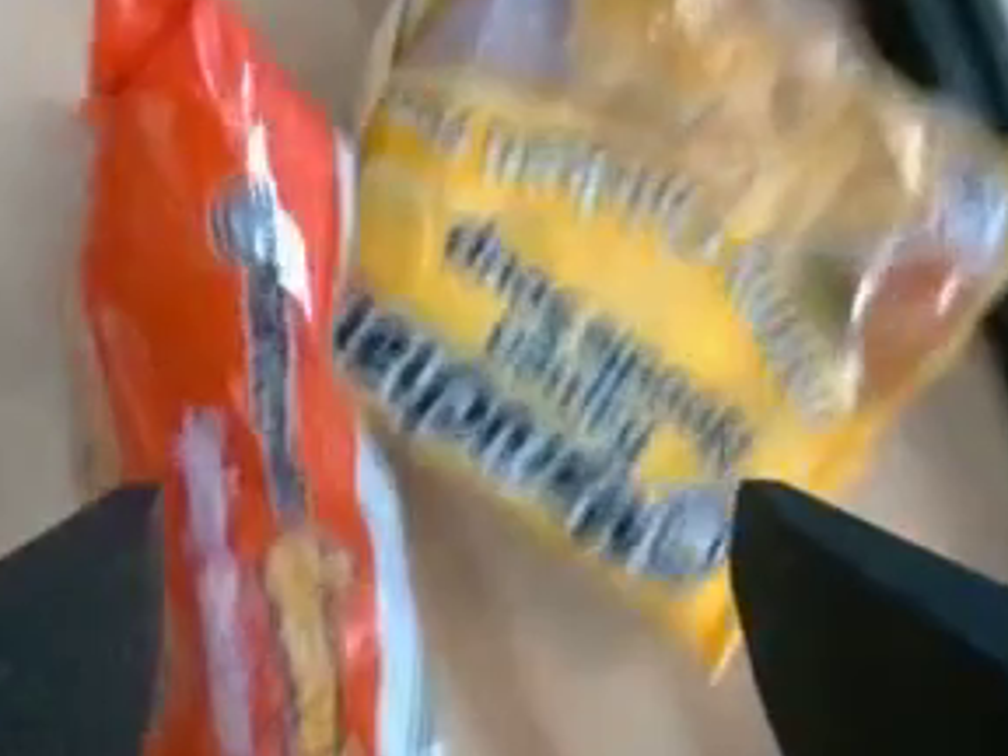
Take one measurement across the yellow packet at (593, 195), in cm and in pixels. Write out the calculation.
True size ≈ 12.1 cm
Endpoints: (379, 34), (888, 418)
Apparent size = √((888 − 379)² + (418 − 34)²) = 638 px
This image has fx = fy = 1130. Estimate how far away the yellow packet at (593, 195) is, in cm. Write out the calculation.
Depth = focal length × true size ÷ apparent size = 1130 × 12.1 ÷ 638 = 21.4 cm
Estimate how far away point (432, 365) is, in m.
0.20
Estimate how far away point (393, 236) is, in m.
0.20
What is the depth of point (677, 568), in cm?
21.8
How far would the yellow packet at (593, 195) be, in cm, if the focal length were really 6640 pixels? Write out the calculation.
Depth = focal length × true size ÷ apparent size = 6640 × 12.1 ÷ 638 = 125.9 cm
